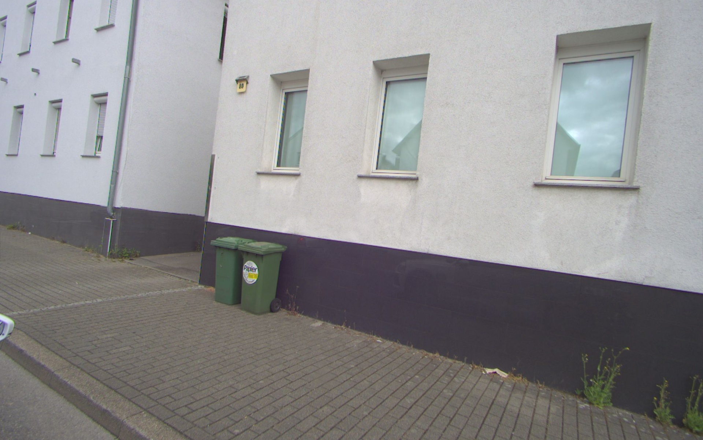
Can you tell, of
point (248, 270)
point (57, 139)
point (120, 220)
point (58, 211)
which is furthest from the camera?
point (57, 139)

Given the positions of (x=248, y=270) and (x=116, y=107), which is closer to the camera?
(x=248, y=270)

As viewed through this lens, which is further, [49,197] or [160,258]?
[49,197]

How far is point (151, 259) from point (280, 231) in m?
4.29

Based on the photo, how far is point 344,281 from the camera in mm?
4755

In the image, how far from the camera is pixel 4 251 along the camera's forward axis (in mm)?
7211

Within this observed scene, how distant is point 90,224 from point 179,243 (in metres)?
1.92

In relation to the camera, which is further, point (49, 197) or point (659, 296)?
point (49, 197)

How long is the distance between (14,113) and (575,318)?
49.4ft

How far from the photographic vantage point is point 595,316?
3.42 m

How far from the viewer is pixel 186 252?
919cm

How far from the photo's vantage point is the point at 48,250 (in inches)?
307

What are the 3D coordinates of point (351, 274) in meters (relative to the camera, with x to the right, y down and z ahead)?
(-0.02, 0.56, 4.72)

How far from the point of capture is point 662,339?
316cm

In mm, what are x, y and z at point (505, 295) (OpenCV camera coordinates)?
(1596, 664, 3791)

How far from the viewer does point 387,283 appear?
4465 millimetres

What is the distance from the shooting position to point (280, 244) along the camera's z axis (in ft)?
17.5

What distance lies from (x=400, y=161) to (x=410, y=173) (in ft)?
0.82

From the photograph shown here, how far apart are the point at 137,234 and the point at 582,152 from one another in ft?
27.8

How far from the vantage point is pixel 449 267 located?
409cm

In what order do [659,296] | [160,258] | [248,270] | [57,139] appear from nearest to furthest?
[659,296], [248,270], [160,258], [57,139]

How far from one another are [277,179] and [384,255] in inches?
82.4

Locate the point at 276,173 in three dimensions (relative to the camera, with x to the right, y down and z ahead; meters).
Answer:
(-1.15, -0.81, 5.40)
